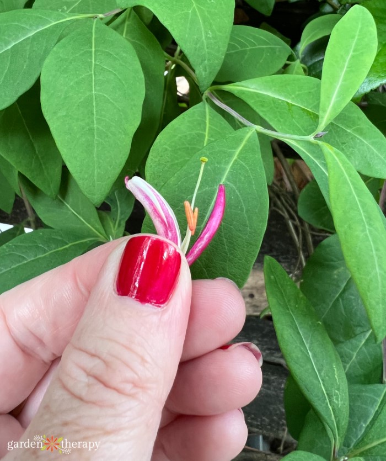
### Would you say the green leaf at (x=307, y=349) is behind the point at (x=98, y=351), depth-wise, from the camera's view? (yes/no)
Yes

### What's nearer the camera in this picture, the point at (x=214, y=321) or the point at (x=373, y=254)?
point at (x=373, y=254)

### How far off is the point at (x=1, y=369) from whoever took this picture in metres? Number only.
0.17

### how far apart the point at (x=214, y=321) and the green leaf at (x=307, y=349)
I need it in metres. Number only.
0.03

